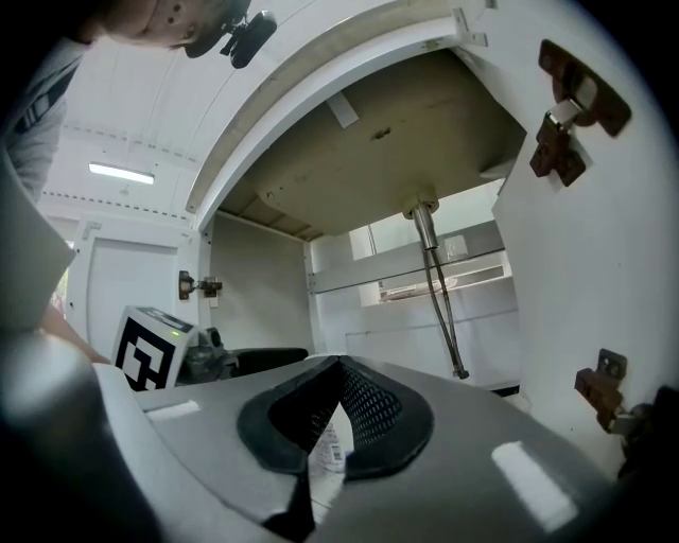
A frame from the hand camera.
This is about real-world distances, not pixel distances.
The spot at (309, 135) and the spot at (325, 263) sit about 495mm from each other.
The depth of the spot at (270, 333) is 457mm.
As far as I can tell, the spot at (425, 307) is 449mm from the camera.
